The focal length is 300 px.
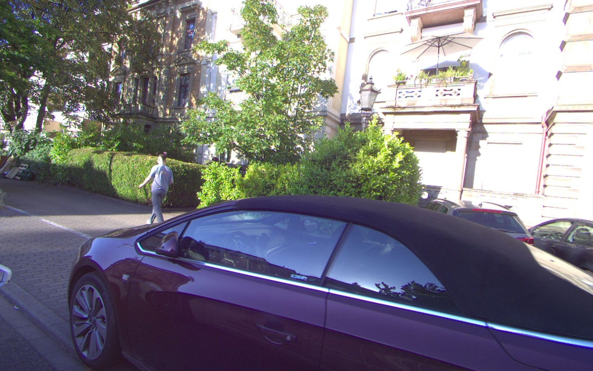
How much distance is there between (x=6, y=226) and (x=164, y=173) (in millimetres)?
3222

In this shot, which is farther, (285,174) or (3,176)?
(3,176)

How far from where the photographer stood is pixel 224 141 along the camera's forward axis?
845 cm

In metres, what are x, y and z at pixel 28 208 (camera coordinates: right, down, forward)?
(-7.50, 0.39, 8.48)

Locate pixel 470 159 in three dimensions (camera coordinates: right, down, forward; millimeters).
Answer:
(6798, -1320, 12029)

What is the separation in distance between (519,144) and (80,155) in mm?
17222

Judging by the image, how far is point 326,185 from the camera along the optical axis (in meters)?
6.71

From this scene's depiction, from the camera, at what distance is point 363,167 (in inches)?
253

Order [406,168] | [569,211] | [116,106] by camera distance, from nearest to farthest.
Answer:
[406,168]
[569,211]
[116,106]

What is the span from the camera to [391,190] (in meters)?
6.54

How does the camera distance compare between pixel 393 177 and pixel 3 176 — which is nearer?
pixel 393 177

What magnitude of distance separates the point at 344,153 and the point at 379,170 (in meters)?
0.84

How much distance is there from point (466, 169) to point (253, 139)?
8335 millimetres

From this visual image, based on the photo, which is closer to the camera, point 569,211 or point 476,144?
point 569,211

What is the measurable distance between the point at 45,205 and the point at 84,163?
130 inches

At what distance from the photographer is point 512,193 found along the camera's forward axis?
10092mm

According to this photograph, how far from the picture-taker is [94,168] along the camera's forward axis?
38.2 feet

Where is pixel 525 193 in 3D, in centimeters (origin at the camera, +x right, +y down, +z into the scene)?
(825, -2, 1106)

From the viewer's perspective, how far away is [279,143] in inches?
395

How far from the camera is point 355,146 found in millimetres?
6999

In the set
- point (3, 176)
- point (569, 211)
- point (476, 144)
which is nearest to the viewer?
point (569, 211)

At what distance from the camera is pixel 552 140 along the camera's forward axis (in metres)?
9.53

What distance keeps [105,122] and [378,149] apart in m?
18.7
